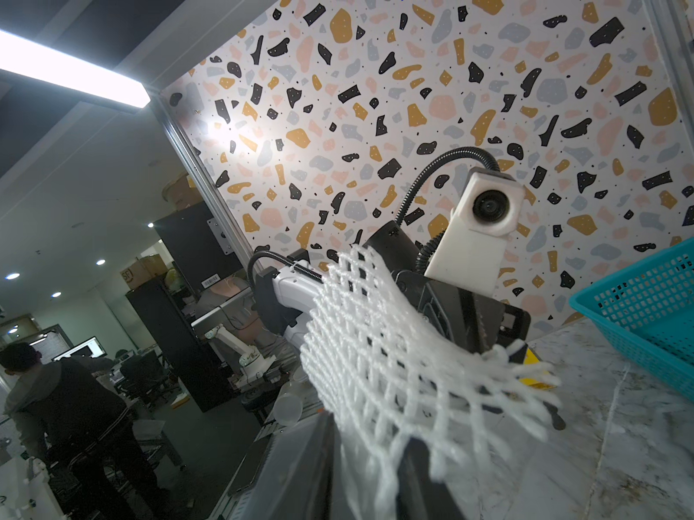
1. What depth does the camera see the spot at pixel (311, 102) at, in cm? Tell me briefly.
Depth: 73 centimetres.
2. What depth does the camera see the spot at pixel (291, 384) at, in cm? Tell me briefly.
Depth: 97 centimetres.
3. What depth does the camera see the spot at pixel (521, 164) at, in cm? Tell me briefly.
Depth: 65 centimetres.
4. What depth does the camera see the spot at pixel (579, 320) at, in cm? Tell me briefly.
Depth: 61 centimetres.
